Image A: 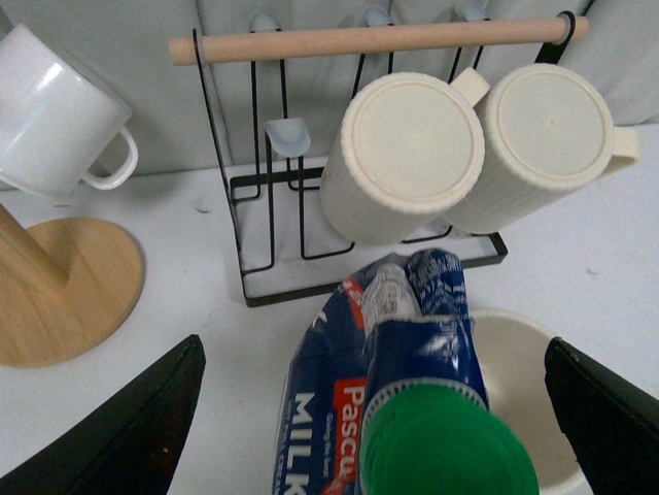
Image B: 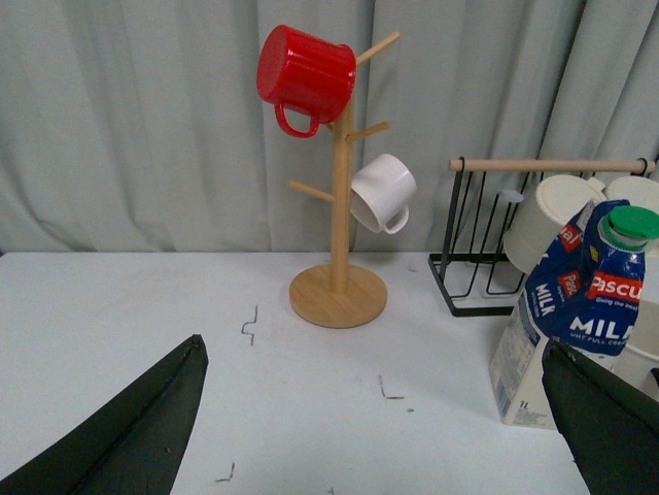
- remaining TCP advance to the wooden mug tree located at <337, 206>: 34.7 cm.
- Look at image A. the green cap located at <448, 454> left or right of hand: Right.
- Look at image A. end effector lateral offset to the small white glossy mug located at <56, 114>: Left 15.0 cm.
